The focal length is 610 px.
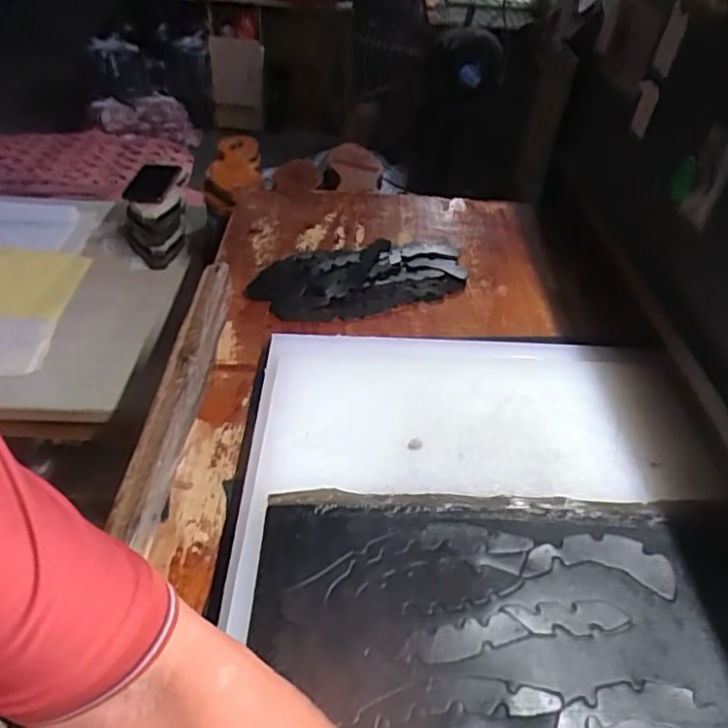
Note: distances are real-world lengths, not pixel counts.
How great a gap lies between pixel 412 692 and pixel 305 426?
267mm

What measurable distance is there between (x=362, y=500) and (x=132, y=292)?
0.851 metres

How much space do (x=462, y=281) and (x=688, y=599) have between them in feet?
1.682

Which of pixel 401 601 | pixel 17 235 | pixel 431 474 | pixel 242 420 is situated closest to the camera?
pixel 401 601

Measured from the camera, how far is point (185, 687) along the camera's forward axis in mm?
286

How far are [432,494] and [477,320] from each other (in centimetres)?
36.0

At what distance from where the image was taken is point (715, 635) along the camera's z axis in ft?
1.449

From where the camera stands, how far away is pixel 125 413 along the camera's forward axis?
2.984 ft

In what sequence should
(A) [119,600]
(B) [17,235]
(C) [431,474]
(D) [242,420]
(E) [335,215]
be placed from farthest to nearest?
(B) [17,235]
(E) [335,215]
(D) [242,420]
(C) [431,474]
(A) [119,600]

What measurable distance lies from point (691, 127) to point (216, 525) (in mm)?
852

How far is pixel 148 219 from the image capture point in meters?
1.216

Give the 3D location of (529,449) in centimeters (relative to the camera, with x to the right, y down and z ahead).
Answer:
(15.6, 8.1, 57.2)

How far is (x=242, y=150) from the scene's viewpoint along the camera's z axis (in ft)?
4.360

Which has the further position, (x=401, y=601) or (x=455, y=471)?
(x=455, y=471)

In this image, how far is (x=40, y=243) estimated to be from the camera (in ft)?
4.293

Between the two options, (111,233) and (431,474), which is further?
(111,233)

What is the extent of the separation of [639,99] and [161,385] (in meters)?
0.700

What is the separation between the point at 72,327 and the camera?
1.091 meters

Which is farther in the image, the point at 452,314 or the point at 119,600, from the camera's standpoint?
the point at 452,314

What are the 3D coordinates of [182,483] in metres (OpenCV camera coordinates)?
(-0.174, 0.115, 0.587)

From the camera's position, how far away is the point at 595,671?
414 mm

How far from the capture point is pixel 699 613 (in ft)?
1.493

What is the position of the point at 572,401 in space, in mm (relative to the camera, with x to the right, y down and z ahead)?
(215, 39, 629)
